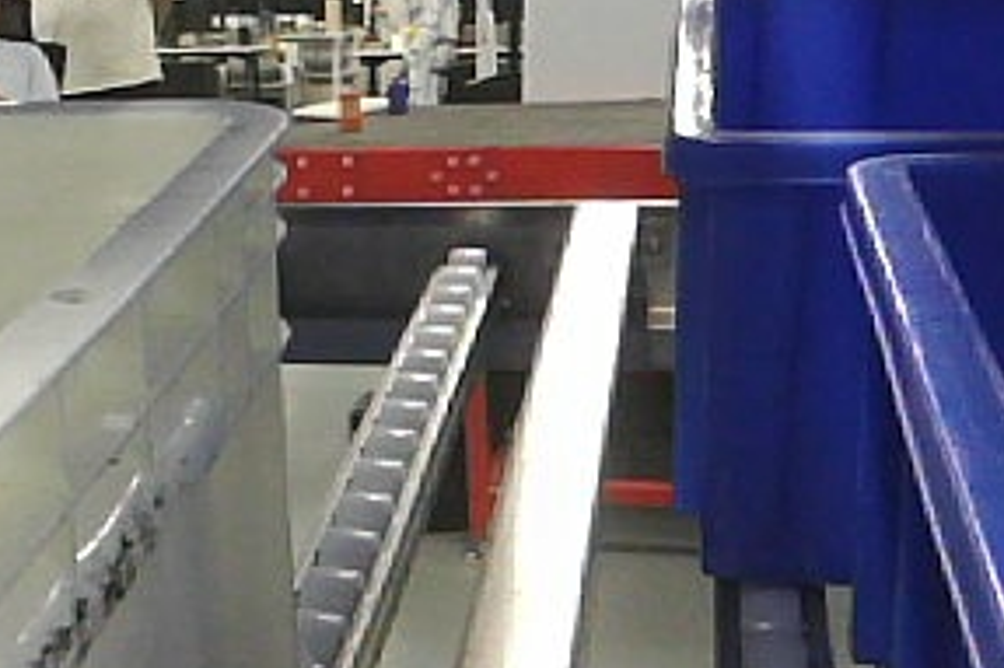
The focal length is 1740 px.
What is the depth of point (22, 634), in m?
0.246
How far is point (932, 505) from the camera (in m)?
0.358
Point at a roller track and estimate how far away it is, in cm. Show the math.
Location: (386, 466)
Endpoints: (331, 501), (417, 530)
Span in the image = sqrt((417 - 331)^2 + (530 - 501)^2) = 91 px
Real span ≈ 4.0 cm
Distance from the camera = focal length * real span / span in the image = 1740 * 4.0 / 91 = 76.5 cm
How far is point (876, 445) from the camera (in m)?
0.533
